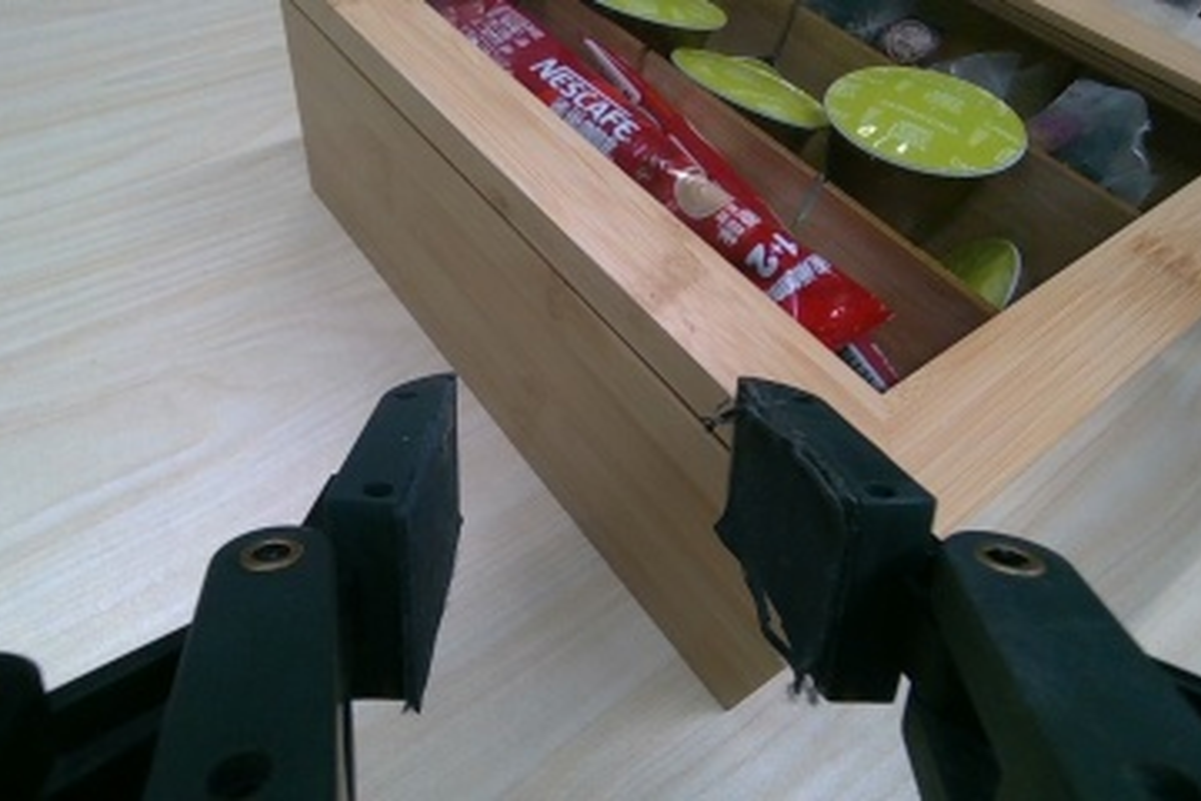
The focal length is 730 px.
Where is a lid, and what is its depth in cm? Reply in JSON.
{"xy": [909, 111], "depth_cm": 19.7}
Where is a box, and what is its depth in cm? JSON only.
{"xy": [598, 325], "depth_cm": 15.0}
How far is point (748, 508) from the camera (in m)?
0.095
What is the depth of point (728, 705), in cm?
17.4
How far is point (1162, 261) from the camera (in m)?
0.158
